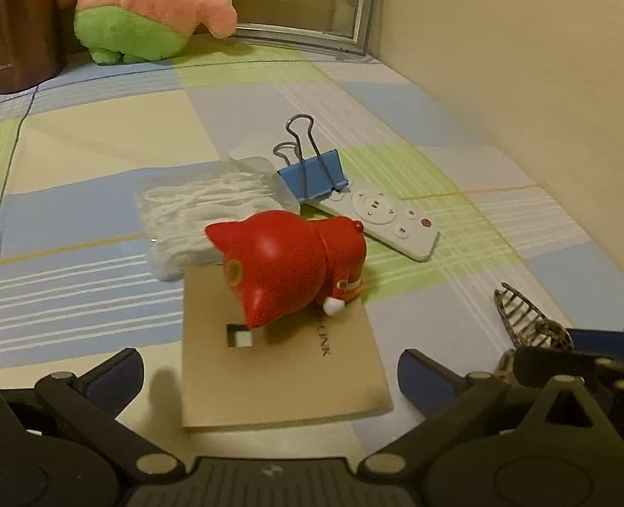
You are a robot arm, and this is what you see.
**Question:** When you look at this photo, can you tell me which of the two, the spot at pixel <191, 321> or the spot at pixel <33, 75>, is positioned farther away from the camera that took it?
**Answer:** The spot at pixel <33, 75>

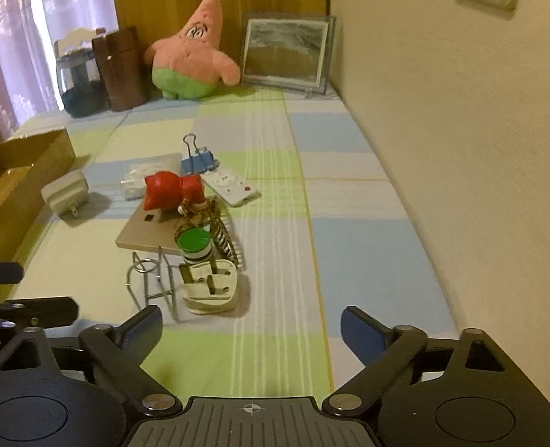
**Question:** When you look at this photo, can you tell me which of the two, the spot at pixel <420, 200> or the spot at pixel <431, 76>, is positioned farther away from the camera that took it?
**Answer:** The spot at pixel <420, 200>

